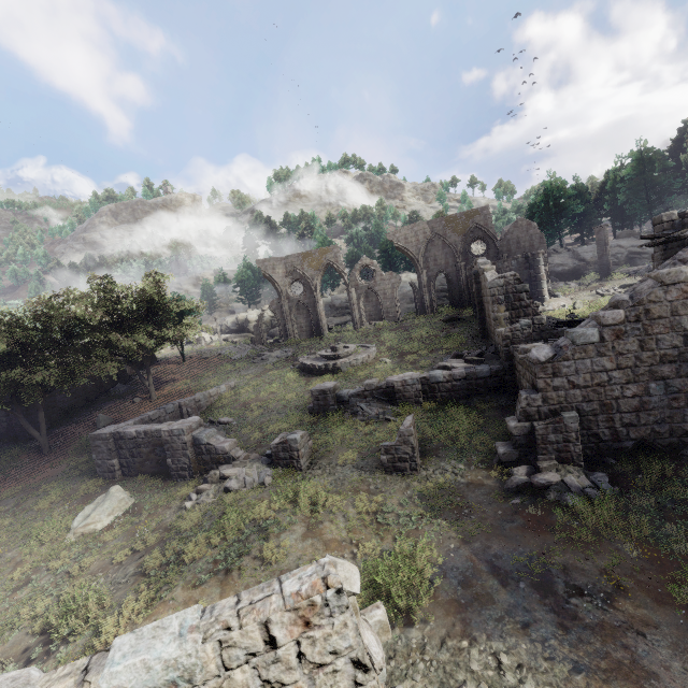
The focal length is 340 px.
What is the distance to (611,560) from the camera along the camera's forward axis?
8250 mm

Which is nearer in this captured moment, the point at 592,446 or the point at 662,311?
the point at 662,311

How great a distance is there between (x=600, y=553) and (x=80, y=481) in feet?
70.8

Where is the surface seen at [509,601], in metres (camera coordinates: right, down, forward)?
(3.75, 5.85, 7.82)

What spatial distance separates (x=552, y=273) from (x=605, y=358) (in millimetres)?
39301

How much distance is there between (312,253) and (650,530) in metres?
35.3

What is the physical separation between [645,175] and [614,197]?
7002mm

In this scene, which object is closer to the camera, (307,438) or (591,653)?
(591,653)

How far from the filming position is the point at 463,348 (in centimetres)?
2372

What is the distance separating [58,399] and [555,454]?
3318 cm

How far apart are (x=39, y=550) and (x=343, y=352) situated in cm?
1907

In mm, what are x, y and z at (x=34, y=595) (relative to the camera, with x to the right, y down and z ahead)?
(-9721, 7895, 10820)

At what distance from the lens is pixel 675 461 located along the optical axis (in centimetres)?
1039

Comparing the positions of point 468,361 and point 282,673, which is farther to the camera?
point 468,361

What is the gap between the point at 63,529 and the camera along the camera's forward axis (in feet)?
44.8

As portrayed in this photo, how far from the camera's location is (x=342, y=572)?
363 cm

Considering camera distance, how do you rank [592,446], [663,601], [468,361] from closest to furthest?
[663,601]
[592,446]
[468,361]

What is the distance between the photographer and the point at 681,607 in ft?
22.8

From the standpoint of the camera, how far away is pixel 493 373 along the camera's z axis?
652 inches

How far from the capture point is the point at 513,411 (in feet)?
49.7

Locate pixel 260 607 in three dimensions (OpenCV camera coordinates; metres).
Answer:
(-0.78, 2.48, 3.23)

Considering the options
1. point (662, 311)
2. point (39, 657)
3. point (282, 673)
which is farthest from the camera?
point (662, 311)

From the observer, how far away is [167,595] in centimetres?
862
